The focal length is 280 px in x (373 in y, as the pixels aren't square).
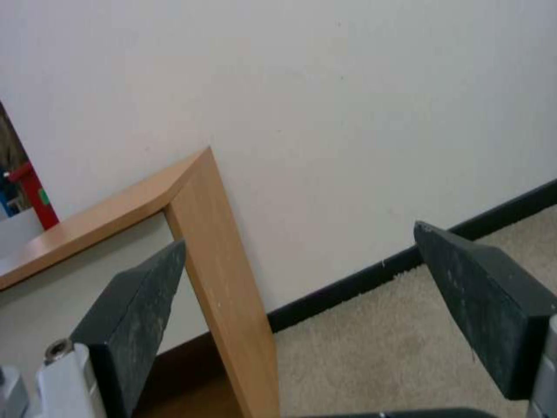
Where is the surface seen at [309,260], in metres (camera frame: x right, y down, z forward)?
(0.085, 0.107, 0.800)

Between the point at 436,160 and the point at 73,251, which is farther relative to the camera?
the point at 436,160

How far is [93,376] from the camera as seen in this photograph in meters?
0.07

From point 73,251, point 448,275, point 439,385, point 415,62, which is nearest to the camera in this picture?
point 448,275

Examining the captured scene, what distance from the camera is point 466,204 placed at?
80.3cm

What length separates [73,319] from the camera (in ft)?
1.30

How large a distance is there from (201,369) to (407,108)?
725 millimetres

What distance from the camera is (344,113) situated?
2.326 ft

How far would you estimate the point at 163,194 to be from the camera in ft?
1.18

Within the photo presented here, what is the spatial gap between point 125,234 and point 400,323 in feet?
2.13

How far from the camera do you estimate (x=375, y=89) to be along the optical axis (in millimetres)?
701

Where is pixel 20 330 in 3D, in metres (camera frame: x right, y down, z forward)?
(-0.369, 0.129, 0.396)

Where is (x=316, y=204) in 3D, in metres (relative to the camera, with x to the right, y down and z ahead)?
(0.100, -0.010, 0.761)

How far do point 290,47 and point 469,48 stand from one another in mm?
449

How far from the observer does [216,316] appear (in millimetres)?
409

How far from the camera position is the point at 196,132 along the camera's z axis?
687mm

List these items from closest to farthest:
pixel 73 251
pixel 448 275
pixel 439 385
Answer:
pixel 448 275 < pixel 73 251 < pixel 439 385

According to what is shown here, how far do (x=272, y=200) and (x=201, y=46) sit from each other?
0.33m

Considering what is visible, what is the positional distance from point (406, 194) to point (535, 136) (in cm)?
37.3

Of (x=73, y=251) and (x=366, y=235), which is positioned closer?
(x=73, y=251)

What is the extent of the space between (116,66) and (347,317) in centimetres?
75.7

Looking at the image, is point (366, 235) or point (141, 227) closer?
point (141, 227)

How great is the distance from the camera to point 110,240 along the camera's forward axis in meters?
0.36
